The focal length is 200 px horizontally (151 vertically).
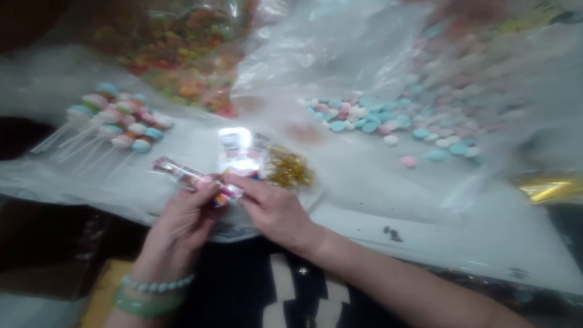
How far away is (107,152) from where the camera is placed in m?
0.297

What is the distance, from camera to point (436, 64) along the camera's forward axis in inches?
15.22

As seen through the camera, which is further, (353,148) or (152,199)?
(353,148)

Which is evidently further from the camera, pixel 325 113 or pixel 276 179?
pixel 325 113

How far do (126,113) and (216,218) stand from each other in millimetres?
282

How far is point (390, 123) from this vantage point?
1.388 feet

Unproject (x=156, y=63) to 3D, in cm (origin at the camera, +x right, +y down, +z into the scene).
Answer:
(-31.2, -30.8, 39.9)

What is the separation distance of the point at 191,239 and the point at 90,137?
279 mm

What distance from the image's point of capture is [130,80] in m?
0.348

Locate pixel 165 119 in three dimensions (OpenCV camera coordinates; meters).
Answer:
(-0.246, -0.116, 0.346)

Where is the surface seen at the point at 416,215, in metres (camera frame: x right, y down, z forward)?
(0.203, 0.113, 0.366)

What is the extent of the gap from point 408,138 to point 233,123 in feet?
1.158

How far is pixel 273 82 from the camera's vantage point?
185 millimetres

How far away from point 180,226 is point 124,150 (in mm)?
239

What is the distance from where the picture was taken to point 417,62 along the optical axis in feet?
1.249

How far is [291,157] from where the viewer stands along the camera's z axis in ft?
1.120

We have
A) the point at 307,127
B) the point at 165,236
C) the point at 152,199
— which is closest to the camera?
the point at 165,236

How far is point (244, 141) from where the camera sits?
35.4 centimetres

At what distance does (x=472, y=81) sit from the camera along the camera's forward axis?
0.403 meters

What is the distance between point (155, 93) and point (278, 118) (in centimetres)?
25.6

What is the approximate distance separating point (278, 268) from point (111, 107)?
1.391 ft

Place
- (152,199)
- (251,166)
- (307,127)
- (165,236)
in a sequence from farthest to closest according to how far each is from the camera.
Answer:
(307,127) > (251,166) > (152,199) > (165,236)
